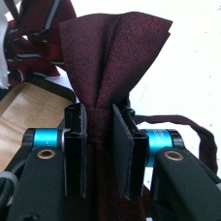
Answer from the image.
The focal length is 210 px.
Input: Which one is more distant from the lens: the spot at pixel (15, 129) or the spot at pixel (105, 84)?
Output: The spot at pixel (15, 129).
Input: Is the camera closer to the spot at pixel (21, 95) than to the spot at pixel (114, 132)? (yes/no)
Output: No.
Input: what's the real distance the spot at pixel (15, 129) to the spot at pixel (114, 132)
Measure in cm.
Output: 17.3 centimeters.
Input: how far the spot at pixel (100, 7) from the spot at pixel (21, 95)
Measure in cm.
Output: 21.5 centimeters.
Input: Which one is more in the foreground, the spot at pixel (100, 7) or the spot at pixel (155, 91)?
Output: The spot at pixel (155, 91).
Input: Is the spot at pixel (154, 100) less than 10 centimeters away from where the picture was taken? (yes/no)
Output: No.
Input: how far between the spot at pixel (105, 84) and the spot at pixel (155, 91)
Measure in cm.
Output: 17.8 centimeters.
